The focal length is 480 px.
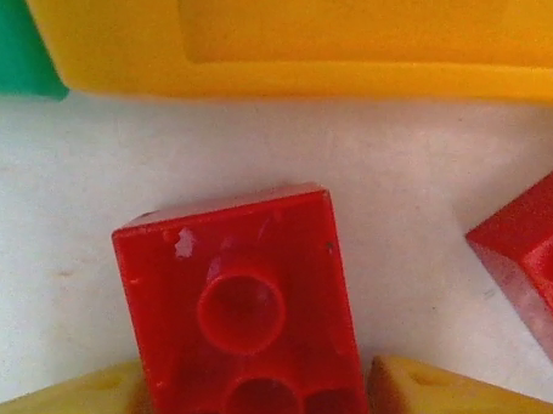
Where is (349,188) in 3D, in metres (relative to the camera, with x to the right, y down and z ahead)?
(0.014, -0.003, 0.090)

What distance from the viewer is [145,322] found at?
7.3 centimetres

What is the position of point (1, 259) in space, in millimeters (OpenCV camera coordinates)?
(-53, 10, 89)

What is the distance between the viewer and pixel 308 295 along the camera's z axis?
0.075m

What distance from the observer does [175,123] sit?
0.087 meters

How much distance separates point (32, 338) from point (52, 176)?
32mm

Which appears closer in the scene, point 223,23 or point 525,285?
point 223,23

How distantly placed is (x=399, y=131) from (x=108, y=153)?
5.4 centimetres

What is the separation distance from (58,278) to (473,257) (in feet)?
0.261

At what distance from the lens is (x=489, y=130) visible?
9.0 centimetres

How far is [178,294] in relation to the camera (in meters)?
0.075

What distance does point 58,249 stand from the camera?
8.9 cm

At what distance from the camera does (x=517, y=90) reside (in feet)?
0.186

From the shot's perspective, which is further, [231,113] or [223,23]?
[231,113]

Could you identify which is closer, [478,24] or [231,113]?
[478,24]

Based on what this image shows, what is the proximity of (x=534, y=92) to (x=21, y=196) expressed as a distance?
0.085m

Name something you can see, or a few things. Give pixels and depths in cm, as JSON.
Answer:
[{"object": "held red brick", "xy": [247, 361], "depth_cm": 7.4}]

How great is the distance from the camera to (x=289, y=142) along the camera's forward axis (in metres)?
0.089
